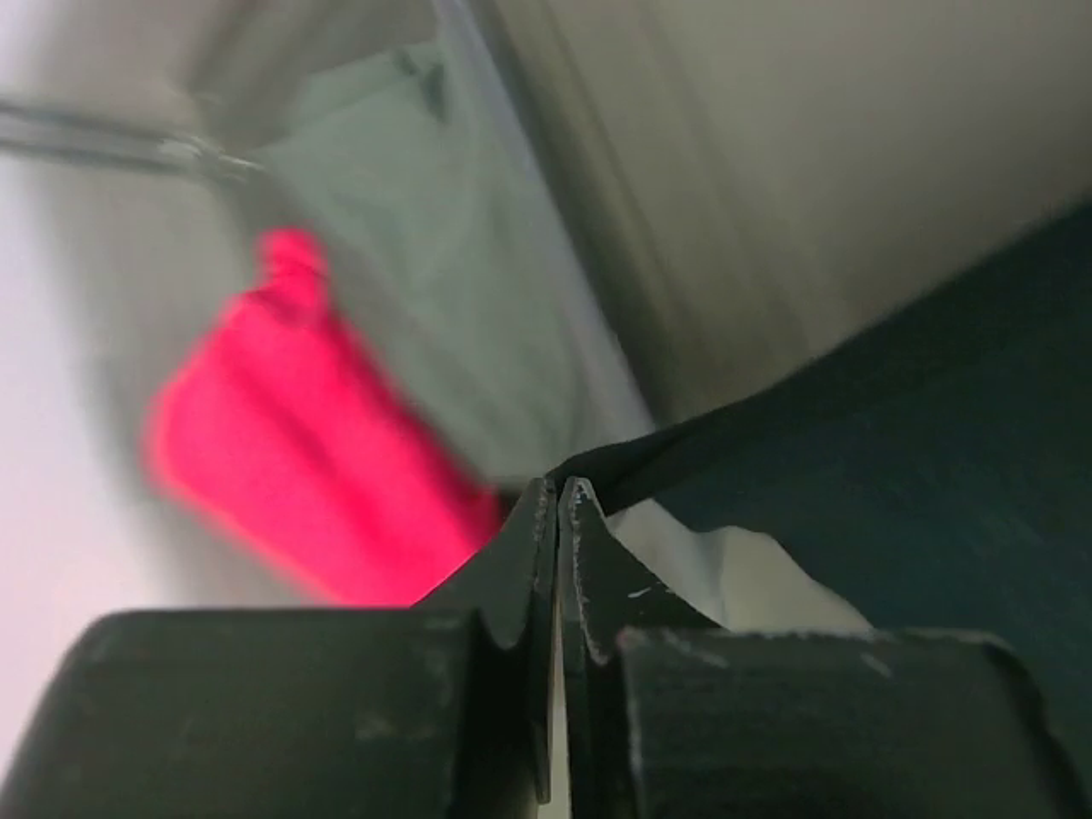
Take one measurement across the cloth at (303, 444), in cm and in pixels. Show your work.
Actual size ≈ 11.7 cm
Edges: (205, 514), (387, 385)
Size in pixels = √((387 - 205)² + (514 - 385)²) = 223 px
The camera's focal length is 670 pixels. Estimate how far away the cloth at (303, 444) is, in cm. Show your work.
Distance from the camera = focal length × actual size / size in pixels = 670 × 11.7 / 223 = 35.2 cm
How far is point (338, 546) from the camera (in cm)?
32.1
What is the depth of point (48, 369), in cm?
37.4
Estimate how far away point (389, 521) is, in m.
0.316
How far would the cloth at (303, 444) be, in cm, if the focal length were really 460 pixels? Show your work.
Distance from the camera = focal length × actual size / size in pixels = 460 × 11.7 / 223 = 24.1 cm
